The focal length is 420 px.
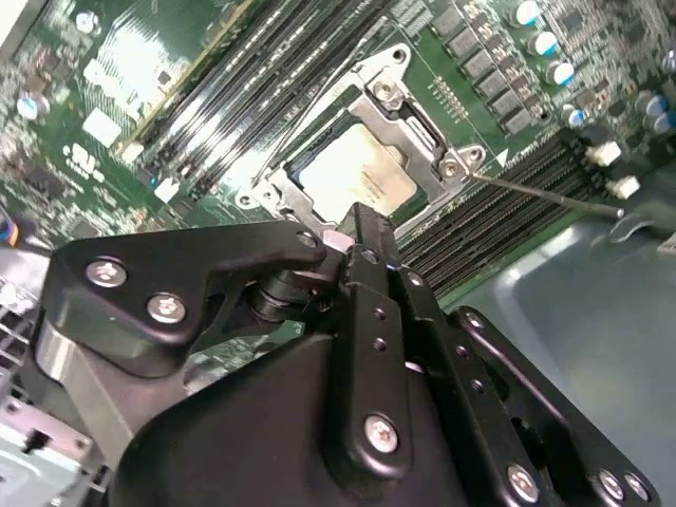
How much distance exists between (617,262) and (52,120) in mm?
258

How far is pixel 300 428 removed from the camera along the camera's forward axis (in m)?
0.065

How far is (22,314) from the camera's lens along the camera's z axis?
0.813ft

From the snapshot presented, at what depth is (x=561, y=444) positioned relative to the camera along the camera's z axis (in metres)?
0.089

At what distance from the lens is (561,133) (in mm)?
184

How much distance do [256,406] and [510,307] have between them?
0.570ft

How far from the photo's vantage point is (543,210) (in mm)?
205

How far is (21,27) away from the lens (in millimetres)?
162

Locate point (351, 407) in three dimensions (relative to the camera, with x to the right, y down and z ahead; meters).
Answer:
(0.002, 0.024, 0.064)

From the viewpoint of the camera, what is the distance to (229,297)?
0.318 feet

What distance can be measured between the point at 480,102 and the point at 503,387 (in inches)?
4.95

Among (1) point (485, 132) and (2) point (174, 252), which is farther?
(1) point (485, 132)

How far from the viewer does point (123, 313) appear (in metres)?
0.064

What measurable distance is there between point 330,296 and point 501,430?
0.054 meters

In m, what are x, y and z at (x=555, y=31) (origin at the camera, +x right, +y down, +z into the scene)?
(0.088, -0.089, 0.166)

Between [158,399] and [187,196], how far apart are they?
13.7 cm

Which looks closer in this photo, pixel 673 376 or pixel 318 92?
pixel 673 376

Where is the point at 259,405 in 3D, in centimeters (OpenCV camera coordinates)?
(-1.2, 2.4, 6.5)

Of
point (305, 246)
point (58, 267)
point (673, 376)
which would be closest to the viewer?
point (58, 267)

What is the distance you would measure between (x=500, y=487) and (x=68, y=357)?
72 mm

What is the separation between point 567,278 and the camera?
197 millimetres

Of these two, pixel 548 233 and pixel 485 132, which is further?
pixel 548 233

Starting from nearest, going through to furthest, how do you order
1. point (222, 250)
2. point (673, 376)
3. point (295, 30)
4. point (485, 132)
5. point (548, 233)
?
point (222, 250), point (673, 376), point (295, 30), point (485, 132), point (548, 233)
